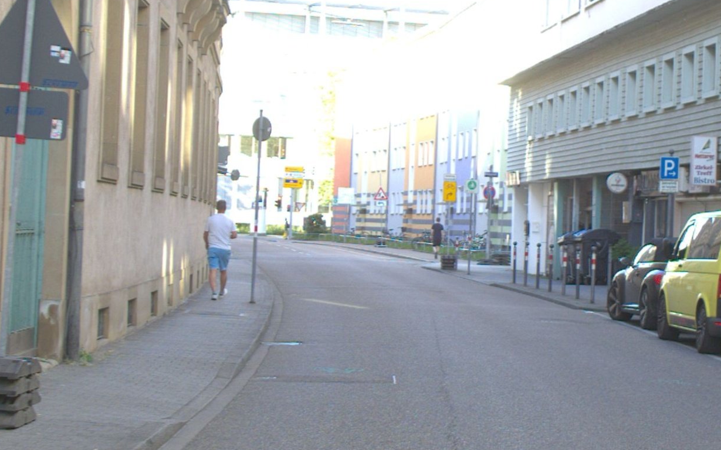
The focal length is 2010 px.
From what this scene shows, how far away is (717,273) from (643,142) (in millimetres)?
23524

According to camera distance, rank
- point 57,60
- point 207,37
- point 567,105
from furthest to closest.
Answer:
1. point 567,105
2. point 207,37
3. point 57,60

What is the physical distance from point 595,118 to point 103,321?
3777 centimetres

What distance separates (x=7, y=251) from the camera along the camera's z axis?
51.5 ft

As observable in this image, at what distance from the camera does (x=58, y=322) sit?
18.8 meters

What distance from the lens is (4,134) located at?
1354 centimetres

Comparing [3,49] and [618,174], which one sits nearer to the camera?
[3,49]

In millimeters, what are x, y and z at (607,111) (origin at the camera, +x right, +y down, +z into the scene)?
(6749, -3086, 55024)

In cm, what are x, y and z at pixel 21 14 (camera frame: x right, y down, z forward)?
(-268, -165, 1587)

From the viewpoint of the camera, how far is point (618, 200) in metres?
54.4

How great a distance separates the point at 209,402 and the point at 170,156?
376 inches

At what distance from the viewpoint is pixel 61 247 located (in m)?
18.8

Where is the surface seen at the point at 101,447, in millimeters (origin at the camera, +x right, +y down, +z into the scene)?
(-1607, 1378, 12442)

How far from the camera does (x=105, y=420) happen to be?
13956mm

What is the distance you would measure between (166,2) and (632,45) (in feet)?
94.1

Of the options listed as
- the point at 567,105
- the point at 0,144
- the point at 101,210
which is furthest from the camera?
the point at 567,105

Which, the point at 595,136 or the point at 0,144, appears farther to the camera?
the point at 595,136

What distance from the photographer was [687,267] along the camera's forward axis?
2897cm

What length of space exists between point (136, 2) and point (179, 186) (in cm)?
567

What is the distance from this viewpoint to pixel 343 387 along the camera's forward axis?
18301 millimetres

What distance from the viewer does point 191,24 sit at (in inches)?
1099

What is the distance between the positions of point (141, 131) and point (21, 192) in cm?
629

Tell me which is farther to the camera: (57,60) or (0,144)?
(0,144)
